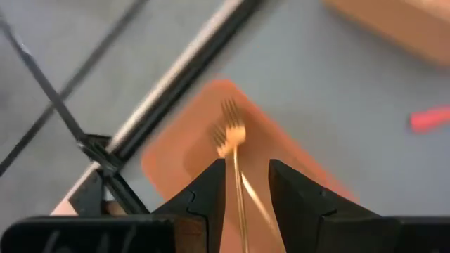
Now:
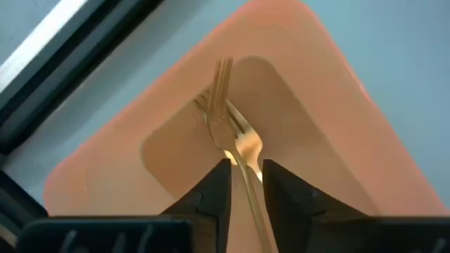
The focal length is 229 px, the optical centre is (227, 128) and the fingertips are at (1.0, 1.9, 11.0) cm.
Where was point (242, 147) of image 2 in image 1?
[235, 139]
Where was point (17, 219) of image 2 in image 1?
[123, 196]
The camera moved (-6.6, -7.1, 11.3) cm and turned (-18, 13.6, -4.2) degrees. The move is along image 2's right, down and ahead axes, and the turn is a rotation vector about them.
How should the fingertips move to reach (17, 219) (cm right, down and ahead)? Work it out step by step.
In image 1: (123, 196)
Lens distortion: small
With the camera's turn undone = (123, 196) rotated by (18, -13.6, 4.2) degrees = (51, 116)
Shift in y = 116 - 219 = -103 px
Pixels from centre = 116 - 128 = -12 px
Depth = (focal length × move down - pixels from centre × move ahead) / shift = (229 × (-7.1) - (-12) × 11.3) / (-103) = (-1625.9 - (-135.6)) / (-103) = -1490.3 / (-103) = 14.5 cm
Right of the camera ≈ -13.4 cm
Down from the camera ≈ 5.9 cm
Offset = (right, down, depth) - fingertips = (-13.4, 5.9, 14.5) - (1.0, 1.9, 11.0) = (-14.4, 4.0, 3.5) cm
Would the fingertips close on that exact spot? no
